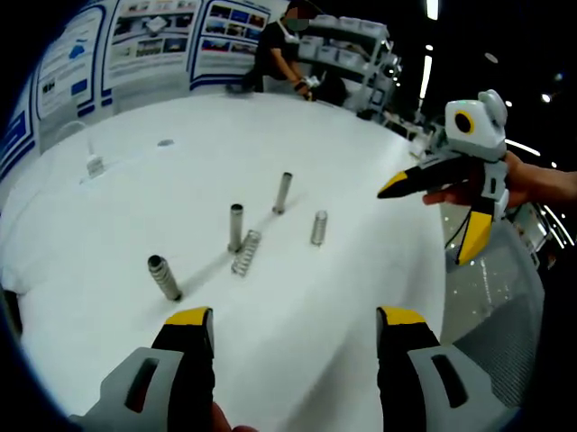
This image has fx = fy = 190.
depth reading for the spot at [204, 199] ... 23.7 centimetres
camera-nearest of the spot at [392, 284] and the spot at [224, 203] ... The spot at [392, 284]
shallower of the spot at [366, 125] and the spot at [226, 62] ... The spot at [366, 125]
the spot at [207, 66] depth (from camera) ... 146.4 centimetres
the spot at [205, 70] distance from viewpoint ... 148.7 centimetres
